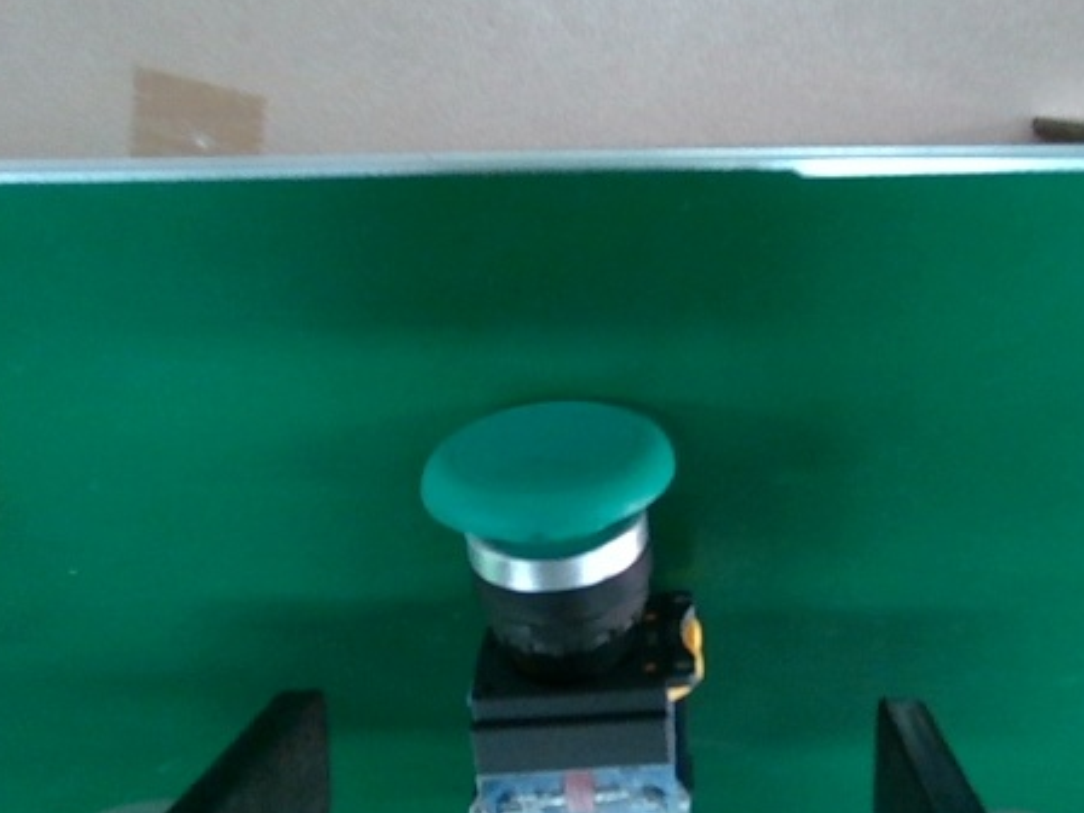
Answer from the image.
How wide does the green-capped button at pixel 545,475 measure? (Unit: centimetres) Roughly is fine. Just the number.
4
